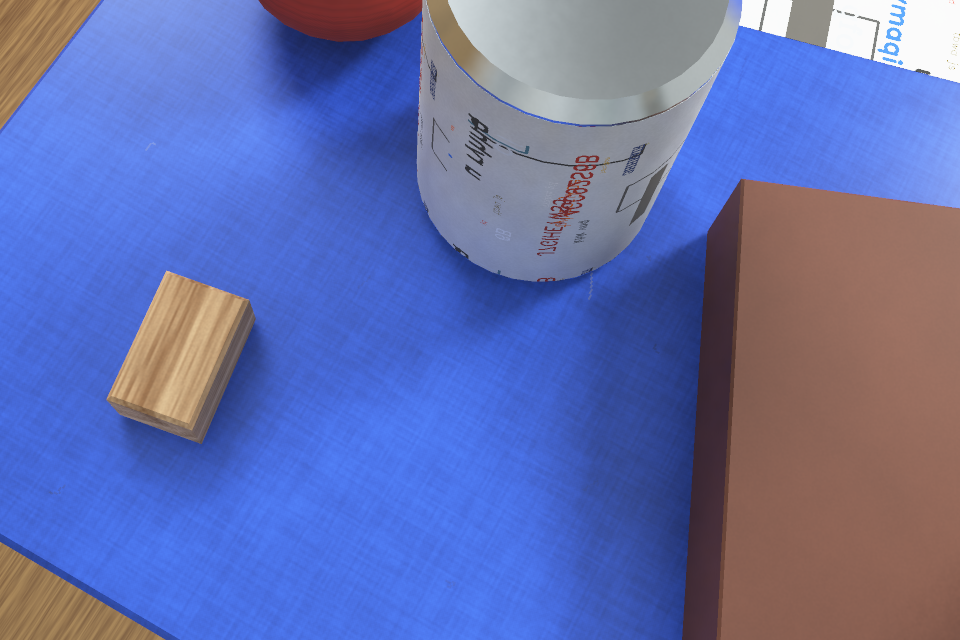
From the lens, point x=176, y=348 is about 34 centimetres away.
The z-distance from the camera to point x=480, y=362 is 36 centimetres.
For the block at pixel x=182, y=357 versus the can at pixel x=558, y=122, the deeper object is the block.
